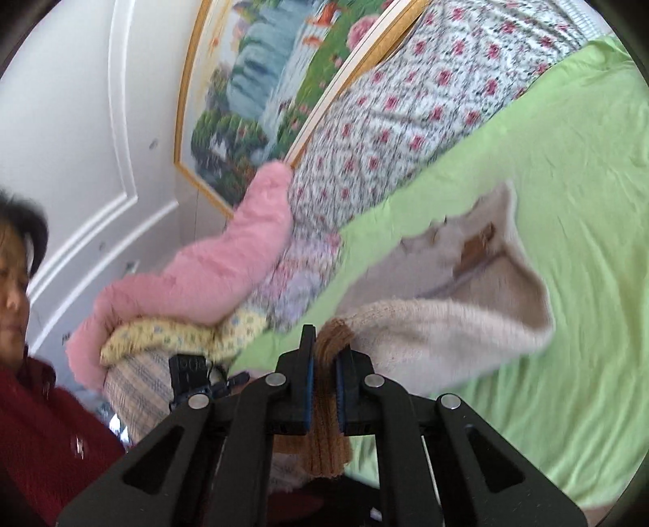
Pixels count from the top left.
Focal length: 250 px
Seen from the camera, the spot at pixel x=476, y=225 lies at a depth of 34 cm.
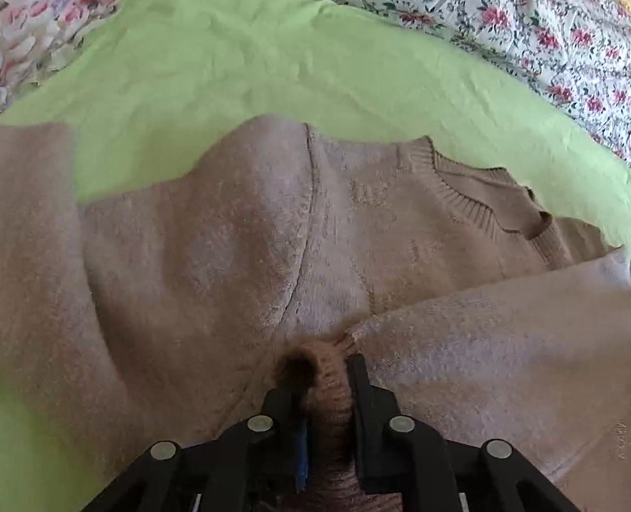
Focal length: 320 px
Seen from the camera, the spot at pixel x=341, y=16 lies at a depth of 31 cm.
